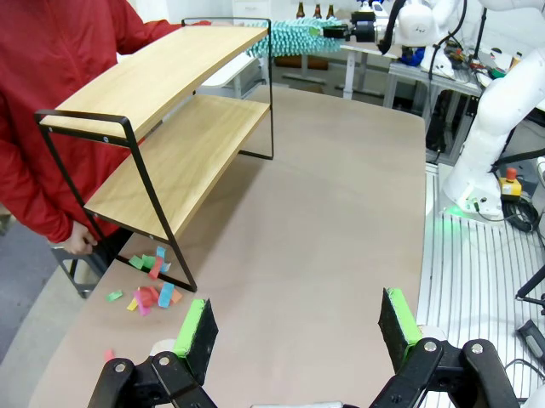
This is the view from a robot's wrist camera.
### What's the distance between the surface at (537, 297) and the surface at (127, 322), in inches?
I get 40.3 in.

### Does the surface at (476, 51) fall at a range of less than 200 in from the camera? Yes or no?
Yes

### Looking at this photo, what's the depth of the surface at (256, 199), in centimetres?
Roughly 69.4 cm.

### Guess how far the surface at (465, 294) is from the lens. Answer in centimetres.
Roughly 66.7 cm from the viewpoint.

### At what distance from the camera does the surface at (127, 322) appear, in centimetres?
Estimated at 49.4 cm.

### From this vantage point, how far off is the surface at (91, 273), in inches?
57.0 in, roughly.

